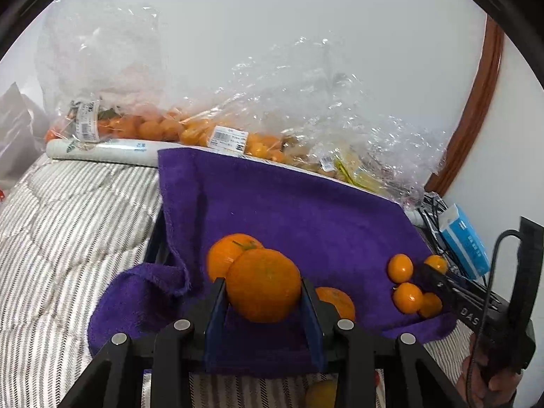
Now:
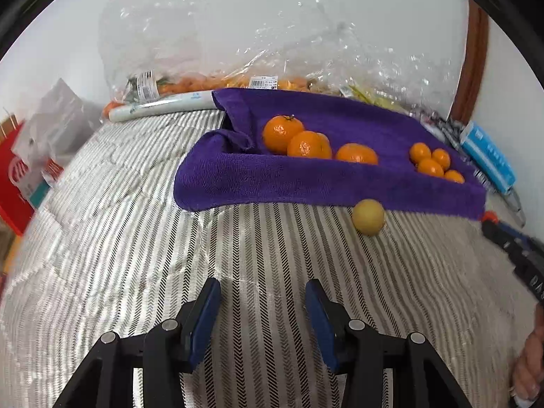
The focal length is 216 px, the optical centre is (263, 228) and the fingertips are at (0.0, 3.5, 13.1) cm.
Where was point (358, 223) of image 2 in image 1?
[311, 407]
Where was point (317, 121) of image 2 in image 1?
[286, 210]
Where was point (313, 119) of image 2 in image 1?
[282, 207]
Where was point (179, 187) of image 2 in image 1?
[93, 346]
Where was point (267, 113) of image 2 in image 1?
[223, 194]
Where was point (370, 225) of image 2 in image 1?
out of view
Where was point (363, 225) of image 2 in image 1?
out of view
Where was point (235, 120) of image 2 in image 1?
[172, 228]
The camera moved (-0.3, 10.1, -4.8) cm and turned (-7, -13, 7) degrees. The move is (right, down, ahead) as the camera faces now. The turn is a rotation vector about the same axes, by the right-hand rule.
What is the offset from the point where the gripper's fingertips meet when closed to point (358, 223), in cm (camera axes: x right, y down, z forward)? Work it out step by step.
Same point in image 1: (311, 407)
Lens distortion: too large to triangulate
Estimated depth ≈ 14.8 cm
Right of the camera ≈ 7.0 cm
Down from the camera ≈ -0.4 cm
Offset = (right, down, depth) − fingertips = (7.0, -0.4, 14.8) − (0.0, 3.5, 13.1) = (7.0, -3.9, 1.7) cm
Between the fingers? no
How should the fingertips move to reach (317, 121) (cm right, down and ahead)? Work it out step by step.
Same point in image 1: (286, 210)
Lens distortion: too large to triangulate
Estimated depth ≈ 27.7 cm
Right of the camera ≈ 7.8 cm
Down from the camera ≈ -15.6 cm
Offset = (right, down, depth) − fingertips = (7.8, -15.6, 27.7) − (0.0, 3.5, 13.1) = (7.8, -19.1, 14.6) cm
Between the fingers? no
